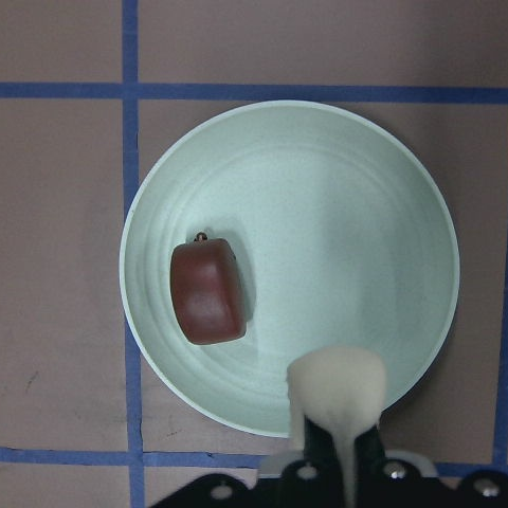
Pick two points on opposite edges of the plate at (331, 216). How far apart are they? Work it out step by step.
Real size ~ 19.7 cm
Edges: (125, 313), (449, 216)
Apparent size = sqrt((449 - 125)**2 + (313 - 216)**2) = 338 px
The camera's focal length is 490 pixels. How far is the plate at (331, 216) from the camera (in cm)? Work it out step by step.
Distance = focal length * real size / apparent size = 490 * 19.7 / 338 = 28.6 cm
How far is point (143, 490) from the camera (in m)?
0.33
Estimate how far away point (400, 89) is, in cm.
29.6
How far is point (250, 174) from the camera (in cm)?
30.0
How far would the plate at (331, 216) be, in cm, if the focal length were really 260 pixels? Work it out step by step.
Distance = focal length * real size / apparent size = 260 * 19.7 / 338 = 15.2 cm
